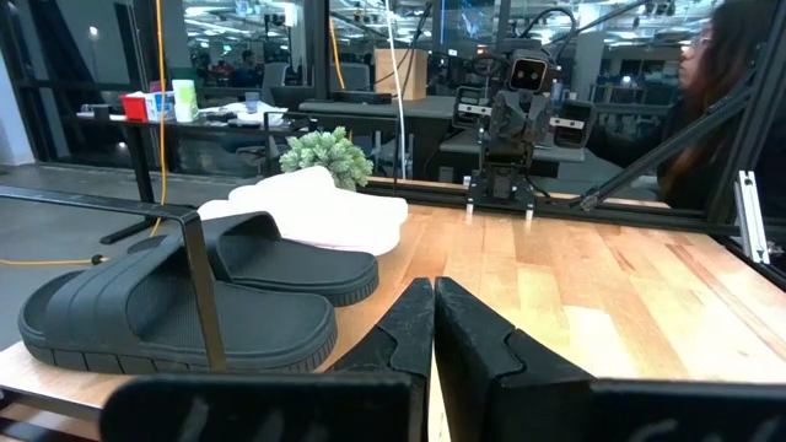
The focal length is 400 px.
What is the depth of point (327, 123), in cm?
115.7
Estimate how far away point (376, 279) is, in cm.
37.0
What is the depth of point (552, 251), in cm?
59.4
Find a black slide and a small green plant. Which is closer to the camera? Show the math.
Black slide: at (111, 318), depth ≈ 25.5 cm
Small green plant: at (326, 149), depth ≈ 63.6 cm
Compare the depths: 25.5 < 63.6
Closer to the camera: black slide
